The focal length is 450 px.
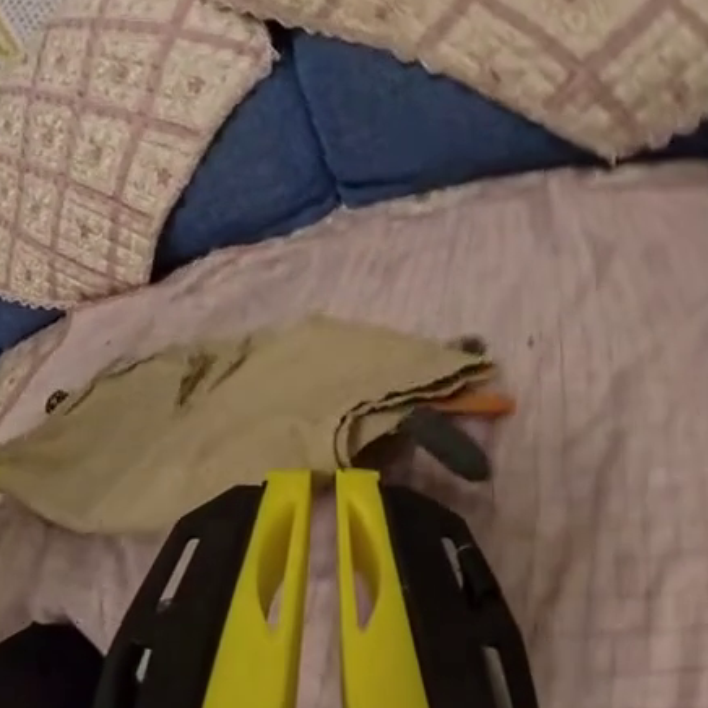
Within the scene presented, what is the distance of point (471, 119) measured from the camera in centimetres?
55.2

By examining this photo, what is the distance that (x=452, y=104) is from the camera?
1.798 ft

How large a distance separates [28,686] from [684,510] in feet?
1.553

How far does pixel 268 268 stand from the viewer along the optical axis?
647 millimetres

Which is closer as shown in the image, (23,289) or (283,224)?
(283,224)

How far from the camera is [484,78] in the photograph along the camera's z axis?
51.0 centimetres

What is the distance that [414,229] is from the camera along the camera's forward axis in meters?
0.571

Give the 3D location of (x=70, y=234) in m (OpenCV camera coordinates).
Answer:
(-0.554, -0.268, 0.811)

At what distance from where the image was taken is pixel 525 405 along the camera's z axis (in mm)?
309

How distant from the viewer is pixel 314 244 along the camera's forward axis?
2.128 ft

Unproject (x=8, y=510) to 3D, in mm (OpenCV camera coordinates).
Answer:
(-460, 178, 470)

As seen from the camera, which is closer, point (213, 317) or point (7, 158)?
point (213, 317)

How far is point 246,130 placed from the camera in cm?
68.0

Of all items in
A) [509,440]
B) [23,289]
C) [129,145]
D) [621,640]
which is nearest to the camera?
[621,640]

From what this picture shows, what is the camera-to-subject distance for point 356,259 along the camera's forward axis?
1.851 feet

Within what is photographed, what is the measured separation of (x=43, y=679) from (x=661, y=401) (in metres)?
0.499

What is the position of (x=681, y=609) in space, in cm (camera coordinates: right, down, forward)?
(17.6, 12.0, 17.5)

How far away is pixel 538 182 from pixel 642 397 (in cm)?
39.7

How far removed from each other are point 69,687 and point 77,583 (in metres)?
0.107

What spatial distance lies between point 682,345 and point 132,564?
0.472 m

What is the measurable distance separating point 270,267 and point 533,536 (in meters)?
0.521

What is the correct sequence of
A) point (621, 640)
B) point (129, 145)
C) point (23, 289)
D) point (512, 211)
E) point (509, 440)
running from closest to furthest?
1. point (621, 640)
2. point (509, 440)
3. point (512, 211)
4. point (129, 145)
5. point (23, 289)
